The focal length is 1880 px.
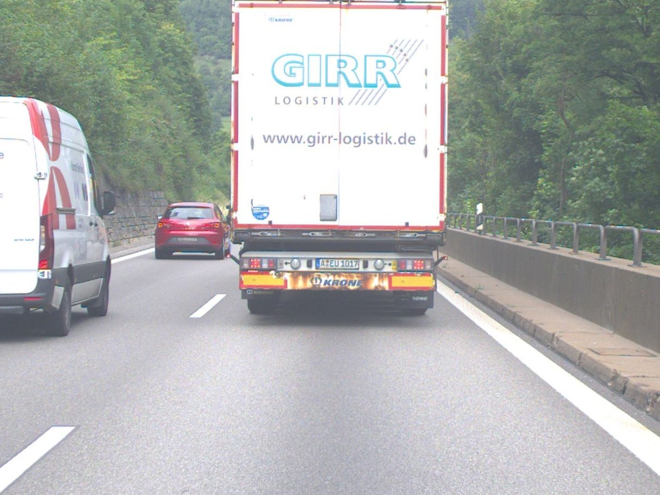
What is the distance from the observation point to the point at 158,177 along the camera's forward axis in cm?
6667

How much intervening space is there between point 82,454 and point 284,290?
414 inches

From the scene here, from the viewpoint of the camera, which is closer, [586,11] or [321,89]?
[321,89]

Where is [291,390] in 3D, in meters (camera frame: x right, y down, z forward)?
(-0.31, 1.14, 15.03)

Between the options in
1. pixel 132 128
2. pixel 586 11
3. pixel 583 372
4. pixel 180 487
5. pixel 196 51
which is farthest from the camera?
pixel 132 128

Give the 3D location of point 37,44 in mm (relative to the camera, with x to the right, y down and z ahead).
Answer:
(-6664, -4587, 42937)

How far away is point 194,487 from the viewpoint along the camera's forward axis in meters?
9.92

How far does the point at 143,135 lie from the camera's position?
6240cm

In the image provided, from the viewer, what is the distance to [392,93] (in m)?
21.5

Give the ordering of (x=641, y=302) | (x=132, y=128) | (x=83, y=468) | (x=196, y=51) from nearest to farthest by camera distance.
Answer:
(x=83, y=468) → (x=641, y=302) → (x=196, y=51) → (x=132, y=128)

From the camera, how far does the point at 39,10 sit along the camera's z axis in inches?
1884

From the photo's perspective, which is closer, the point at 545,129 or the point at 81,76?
the point at 81,76

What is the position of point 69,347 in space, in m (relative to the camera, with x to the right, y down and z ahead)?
(-2.60, 0.99, 18.86)

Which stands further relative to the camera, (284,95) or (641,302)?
(284,95)

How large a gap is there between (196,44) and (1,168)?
3505mm

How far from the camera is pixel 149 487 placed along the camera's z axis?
9929 millimetres

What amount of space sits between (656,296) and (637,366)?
103 inches

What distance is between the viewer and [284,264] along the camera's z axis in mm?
21777

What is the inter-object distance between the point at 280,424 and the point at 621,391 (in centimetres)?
372

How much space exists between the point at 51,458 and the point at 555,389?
18.2 feet

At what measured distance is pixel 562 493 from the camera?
9876mm

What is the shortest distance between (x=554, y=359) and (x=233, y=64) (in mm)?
5614

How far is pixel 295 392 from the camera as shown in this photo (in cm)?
1497
